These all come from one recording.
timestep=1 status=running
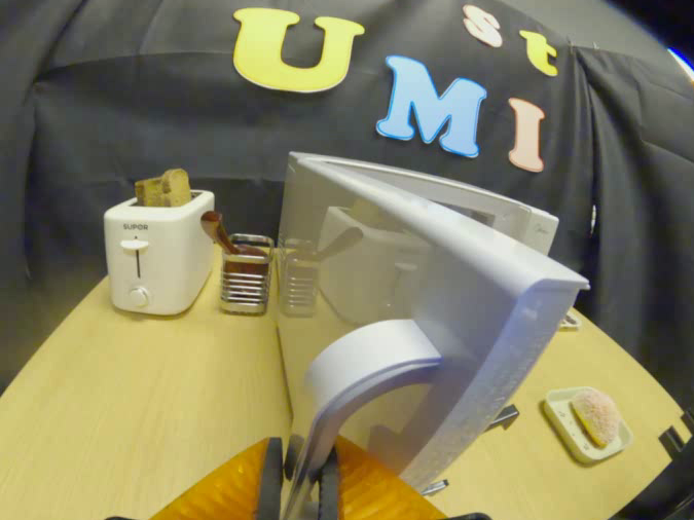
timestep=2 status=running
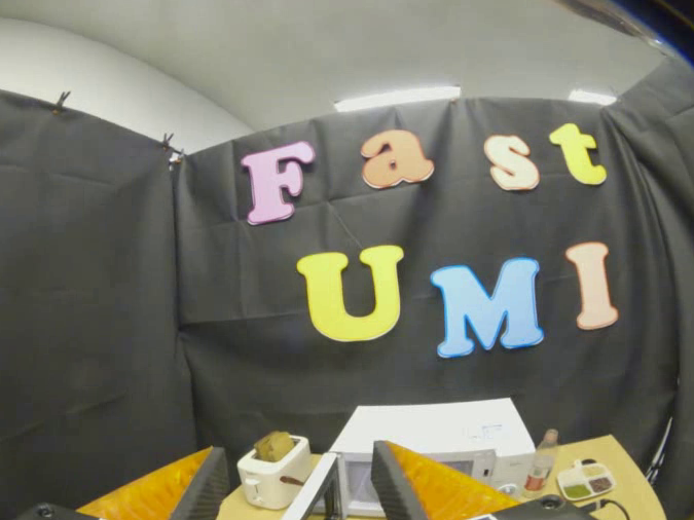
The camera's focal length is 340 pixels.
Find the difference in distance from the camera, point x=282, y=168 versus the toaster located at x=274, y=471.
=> roughly 656 millimetres
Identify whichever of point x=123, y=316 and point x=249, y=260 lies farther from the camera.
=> point x=249, y=260
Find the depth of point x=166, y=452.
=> roughly 844 millimetres
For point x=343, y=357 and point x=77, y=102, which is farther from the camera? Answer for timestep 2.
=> point x=77, y=102
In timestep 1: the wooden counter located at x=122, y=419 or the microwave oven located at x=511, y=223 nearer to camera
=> the wooden counter
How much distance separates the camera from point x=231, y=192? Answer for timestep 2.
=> roughly 1316 millimetres
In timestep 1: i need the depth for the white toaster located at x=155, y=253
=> roughly 397 millimetres
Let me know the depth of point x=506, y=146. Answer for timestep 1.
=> roughly 1019 millimetres
